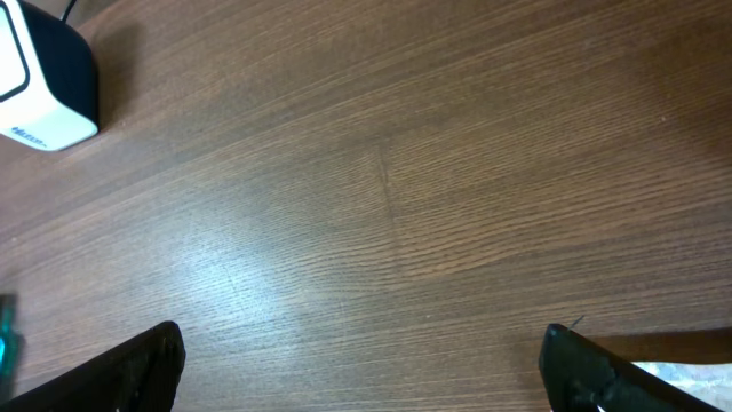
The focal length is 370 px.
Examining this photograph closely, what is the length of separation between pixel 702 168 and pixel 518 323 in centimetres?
13.1

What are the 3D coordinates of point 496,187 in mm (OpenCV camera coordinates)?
(86, -11, 237)

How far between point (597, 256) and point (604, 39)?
136 mm

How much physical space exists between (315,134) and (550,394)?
242 mm

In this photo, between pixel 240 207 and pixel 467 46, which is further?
pixel 240 207

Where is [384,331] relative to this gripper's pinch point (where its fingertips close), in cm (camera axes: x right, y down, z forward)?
(1.5, 4.9, 15.1)

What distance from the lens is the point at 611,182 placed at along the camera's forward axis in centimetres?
21.5

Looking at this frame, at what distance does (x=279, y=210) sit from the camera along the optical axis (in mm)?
291

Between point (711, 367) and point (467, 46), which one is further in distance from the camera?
point (467, 46)

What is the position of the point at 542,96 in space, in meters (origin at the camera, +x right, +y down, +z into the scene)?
(0.116, -0.070, 0.238)

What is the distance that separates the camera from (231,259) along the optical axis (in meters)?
0.299

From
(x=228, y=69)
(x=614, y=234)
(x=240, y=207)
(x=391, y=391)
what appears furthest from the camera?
(x=228, y=69)

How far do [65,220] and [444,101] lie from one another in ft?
1.293

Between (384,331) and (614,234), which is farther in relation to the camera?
(384,331)

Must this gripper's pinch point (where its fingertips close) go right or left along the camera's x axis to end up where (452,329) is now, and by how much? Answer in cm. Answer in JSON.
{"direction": "right", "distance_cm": 5.6}

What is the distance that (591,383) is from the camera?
0.074 meters

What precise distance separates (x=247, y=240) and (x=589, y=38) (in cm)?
27.9

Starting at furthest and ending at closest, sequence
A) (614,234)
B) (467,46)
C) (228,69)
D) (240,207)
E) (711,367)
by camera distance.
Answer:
(228,69)
(240,207)
(467,46)
(614,234)
(711,367)

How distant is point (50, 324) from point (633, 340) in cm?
48.2

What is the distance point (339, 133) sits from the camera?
0.935 ft

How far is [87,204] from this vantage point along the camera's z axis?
1.224 feet

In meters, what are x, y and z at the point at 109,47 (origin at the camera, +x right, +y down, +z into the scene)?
(-0.281, -0.175, 0.407)

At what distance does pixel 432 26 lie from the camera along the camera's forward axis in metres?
0.274

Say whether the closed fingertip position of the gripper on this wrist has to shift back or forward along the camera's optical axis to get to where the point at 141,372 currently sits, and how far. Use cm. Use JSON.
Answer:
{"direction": "back", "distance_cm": 1.7}

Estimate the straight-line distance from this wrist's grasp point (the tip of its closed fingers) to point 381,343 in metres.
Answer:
0.161

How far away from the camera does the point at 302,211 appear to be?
0.284m

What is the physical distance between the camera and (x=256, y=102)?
31.9cm
